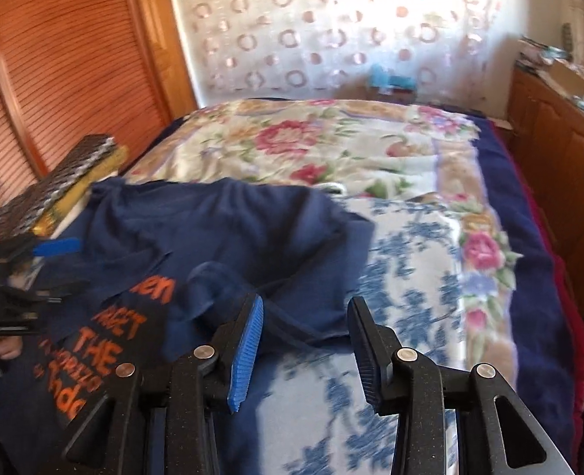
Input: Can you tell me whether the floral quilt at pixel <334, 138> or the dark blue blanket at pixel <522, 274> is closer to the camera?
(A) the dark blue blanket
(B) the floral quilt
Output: A
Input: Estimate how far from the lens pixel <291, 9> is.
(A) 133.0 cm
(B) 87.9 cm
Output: A
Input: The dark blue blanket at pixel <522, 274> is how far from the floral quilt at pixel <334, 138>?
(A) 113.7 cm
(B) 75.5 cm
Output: B
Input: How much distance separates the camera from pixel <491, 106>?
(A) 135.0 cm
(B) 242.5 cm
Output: A
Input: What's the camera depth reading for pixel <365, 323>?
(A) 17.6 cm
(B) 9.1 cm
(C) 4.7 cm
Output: B
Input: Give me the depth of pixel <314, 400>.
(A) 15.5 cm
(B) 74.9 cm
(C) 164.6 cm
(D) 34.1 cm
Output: A
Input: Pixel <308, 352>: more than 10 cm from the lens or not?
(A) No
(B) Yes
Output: B
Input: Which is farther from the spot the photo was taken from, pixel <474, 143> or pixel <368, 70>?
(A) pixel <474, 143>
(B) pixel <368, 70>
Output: B
